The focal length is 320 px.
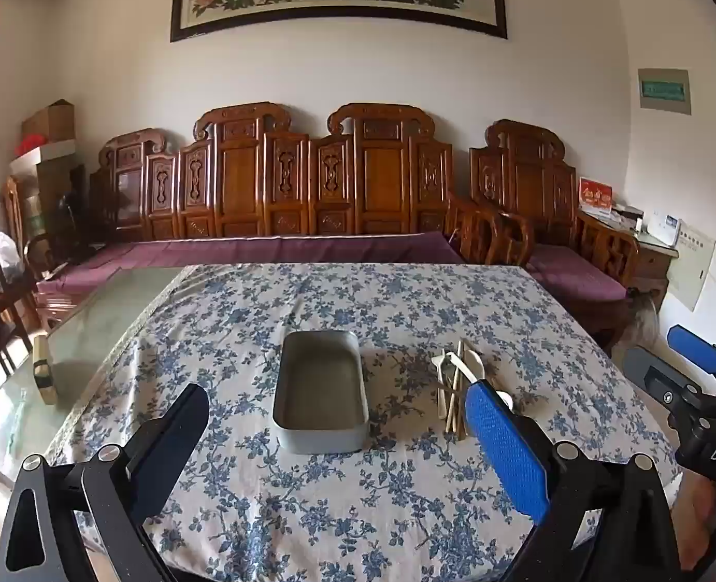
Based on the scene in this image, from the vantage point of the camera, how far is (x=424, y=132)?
140.1 centimetres

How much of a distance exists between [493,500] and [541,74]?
2.001 m

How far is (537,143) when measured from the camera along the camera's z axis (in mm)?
1410

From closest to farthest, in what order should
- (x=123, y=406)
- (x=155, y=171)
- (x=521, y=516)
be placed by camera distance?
(x=521, y=516) < (x=123, y=406) < (x=155, y=171)

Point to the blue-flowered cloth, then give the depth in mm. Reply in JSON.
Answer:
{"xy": [338, 513], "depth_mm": 301}

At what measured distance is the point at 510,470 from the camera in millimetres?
78

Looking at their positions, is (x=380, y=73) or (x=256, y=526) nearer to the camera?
(x=256, y=526)

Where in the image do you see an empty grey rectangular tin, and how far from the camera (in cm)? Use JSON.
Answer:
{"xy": [321, 392], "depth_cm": 47.9}

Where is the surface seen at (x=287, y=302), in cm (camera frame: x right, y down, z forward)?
(-16.2, 2.7, 71.8)

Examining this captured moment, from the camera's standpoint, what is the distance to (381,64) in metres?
1.295

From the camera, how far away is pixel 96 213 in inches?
55.70

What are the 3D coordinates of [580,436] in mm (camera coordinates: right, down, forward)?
(357, 226, 376)

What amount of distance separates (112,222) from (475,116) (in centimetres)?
212.6

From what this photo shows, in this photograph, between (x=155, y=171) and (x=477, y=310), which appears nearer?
(x=477, y=310)

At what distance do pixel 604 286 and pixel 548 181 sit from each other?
71.4 centimetres

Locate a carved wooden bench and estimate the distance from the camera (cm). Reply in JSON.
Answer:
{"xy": [286, 186], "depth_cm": 146.0}

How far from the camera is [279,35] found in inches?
47.12

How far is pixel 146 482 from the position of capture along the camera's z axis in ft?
0.196

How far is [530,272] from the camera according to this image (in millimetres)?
1105

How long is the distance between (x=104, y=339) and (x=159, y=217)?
45.65 inches
